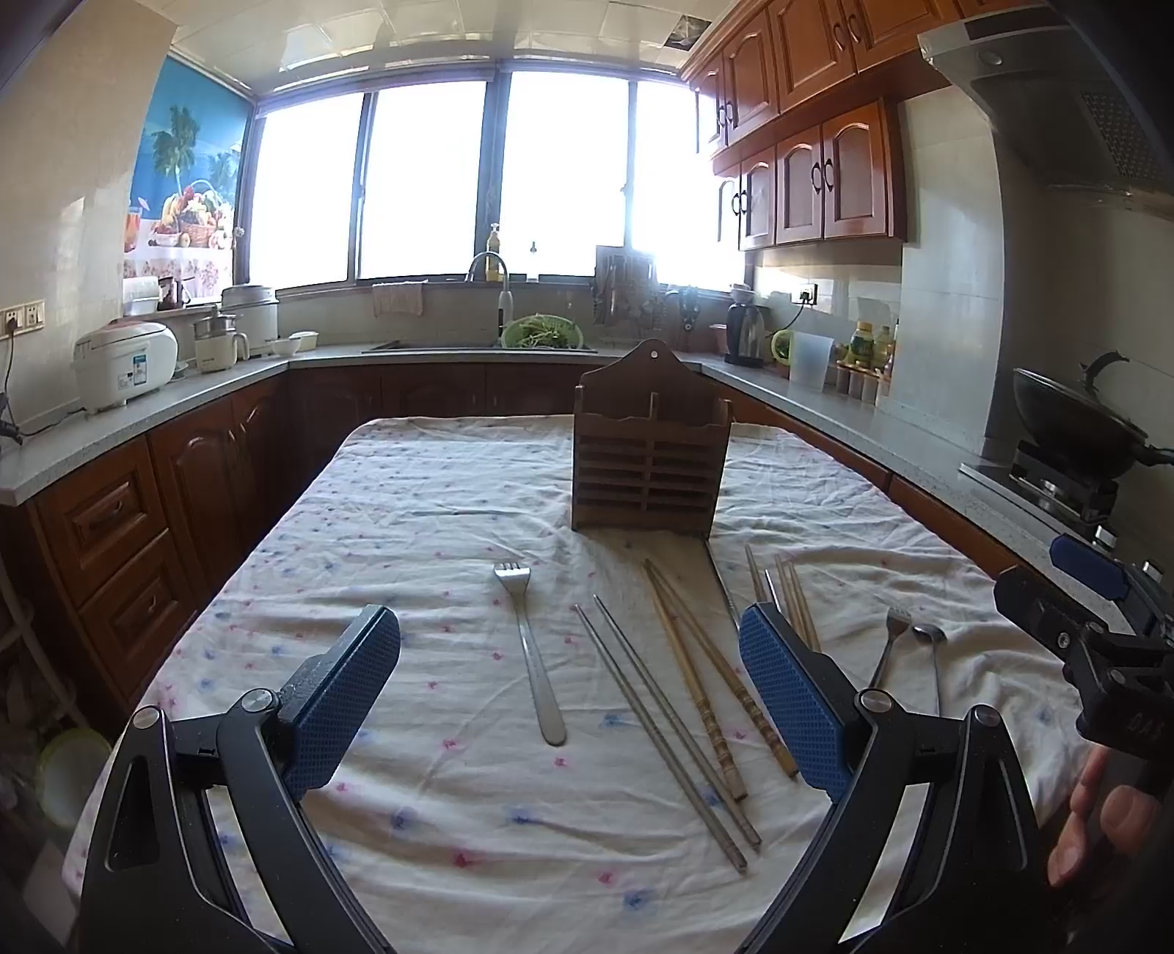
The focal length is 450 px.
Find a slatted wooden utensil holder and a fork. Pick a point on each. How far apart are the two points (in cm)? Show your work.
Slatted wooden utensil holder: pixel (650, 422), depth: about 40.4 cm
Fork: pixel (515, 577), depth: about 34.5 cm
Gap across the image: about 17.3 cm
Depth gap = 40.4 - 34.5 = 5.9 cm
Distance = sqrt(gap across the image^2 + depth gap^2) = sqrt(17.3^2 + 5.9^2) = 18.3 cm
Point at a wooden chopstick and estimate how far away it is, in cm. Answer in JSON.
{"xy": [687, 667], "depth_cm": 27.0}
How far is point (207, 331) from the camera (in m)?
1.116
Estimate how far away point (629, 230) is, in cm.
192.8
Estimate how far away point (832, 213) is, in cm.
98.8
